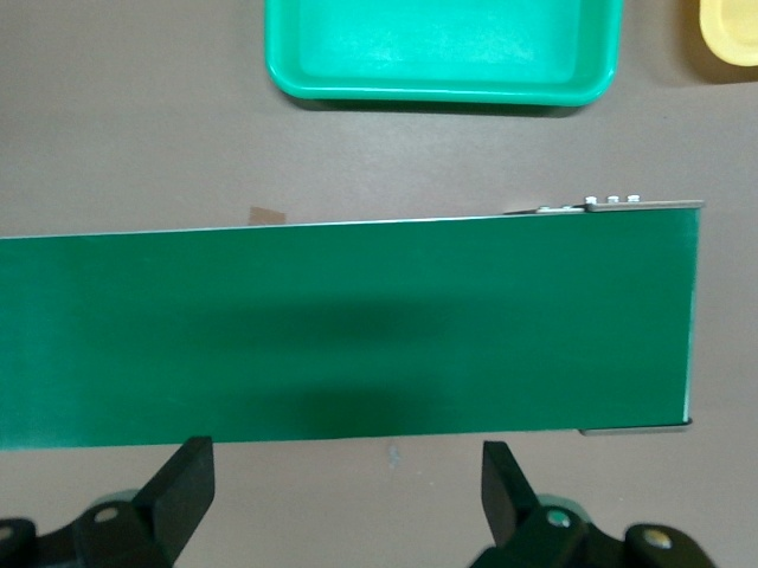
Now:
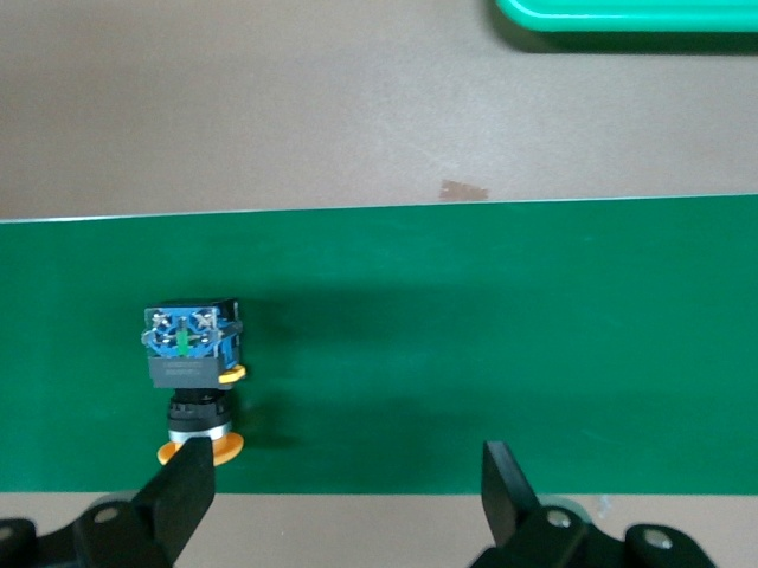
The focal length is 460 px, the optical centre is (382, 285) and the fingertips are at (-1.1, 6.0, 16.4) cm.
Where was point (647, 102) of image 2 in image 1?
[399, 147]
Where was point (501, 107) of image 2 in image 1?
[290, 150]
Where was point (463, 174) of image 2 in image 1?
[266, 202]
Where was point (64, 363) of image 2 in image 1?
out of view
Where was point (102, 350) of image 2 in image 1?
out of view
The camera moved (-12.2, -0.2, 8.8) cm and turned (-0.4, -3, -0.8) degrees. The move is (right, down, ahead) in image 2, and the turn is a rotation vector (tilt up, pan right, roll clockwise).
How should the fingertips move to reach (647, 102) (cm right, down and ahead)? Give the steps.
Match in image 1: (399, 147)
Lens distortion: small
With the camera's turn undone = (399, 147) rotated by (0.4, 3, 0.8) degrees = (425, 143)
Disparity in x = 425 - 647 = -222 px
Pixels from centre = 425 - 382 = 43 px
Depth = (focal length * move right - pixels from centre * move ahead) / disparity = (460 * (-12.2) - 43 * 8.8) / (-222) = (-5612 - 378.4) / (-222) = -5990.4 / (-222) = 27.0 cm
Right of the camera ~ 15.8 cm
Down from the camera ~ -10.9 cm
Offset = (right, down, depth) - fingertips = (15.8, -10.9, 27.0) - (-1.1, 6.0, 16.4) = (16.9, -16.9, 10.6) cm
If I closed now, would that point be between the fingertips? no
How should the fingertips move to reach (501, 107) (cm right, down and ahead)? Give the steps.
Match in image 1: (290, 150)
Lens distortion: small
With the camera's turn undone = (290, 150) rotated by (0.4, 3, 0.8) degrees = (317, 147)
Disparity in x = 317 - 501 = -184 px
Pixels from centre = 317 - 382 = -65 px
Depth = (focal length * move right - pixels from centre * move ahead) / disparity = (460 * (-12.2) - (-65) * 8.8) / (-184) = (-5612 - (-572)) / (-184) = -5040 / (-184) = 27.4 cm
Right of the camera = (x - centre x) * depth / focal length = (501 - 382) * 27.4 / 460 = 7.1 cm
Down from the camera = (y - centre y) * depth / focal length = (107 - 285) * 27.4 / 460 = -10.6 cm
Offset = (right, down, depth) - fingertips = (7.1, -10.6, 27.4) - (-1.1, 6.0, 16.4) = (8.2, -16.6, 11.0) cm
If I closed now, would that point be between the fingertips? no
